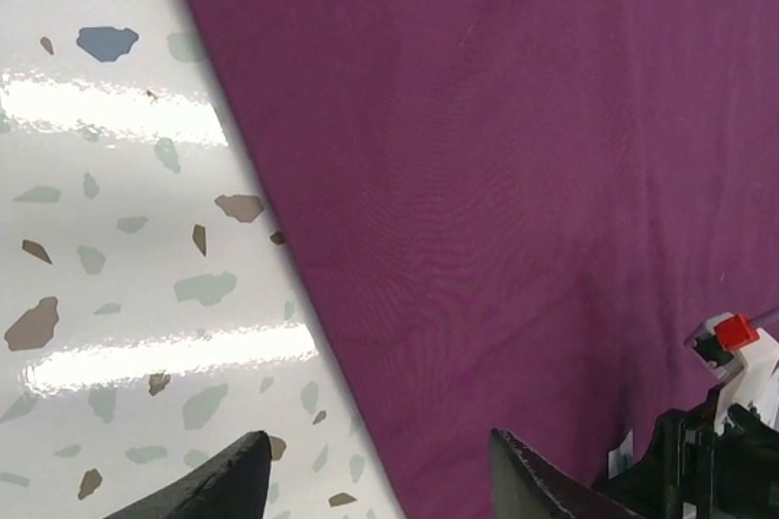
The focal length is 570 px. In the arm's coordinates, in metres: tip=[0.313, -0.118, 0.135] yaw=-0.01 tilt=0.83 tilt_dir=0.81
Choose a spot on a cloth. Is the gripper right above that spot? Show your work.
Cloth: at (522, 185)
Where the gripper would land: (217, 336)
Gap right in the picture: about 0.185 m
Gap up in the picture: about 0.063 m
Picture right, in the arm's axes = (cos(yaw), sin(yaw)) = (cos(-0.01), sin(-0.01)) = (1.000, -0.010)
Picture up, in the arm's axes = (-sin(yaw), cos(yaw)) = (0.010, 1.000)
Move = gap right * picture right + gap up * picture up = 0.185 * (1.000, -0.010) + 0.063 * (0.010, 1.000) = (0.186, 0.061) m
New position = tip + move = (0.313, -0.118) + (0.186, 0.061) = (0.499, -0.057) m
Distance to move = sqrt(0.186^2 + 0.061^2) = 0.196 m
Lined up (within 0.02 m)? 0.196 >= 0.02, so no
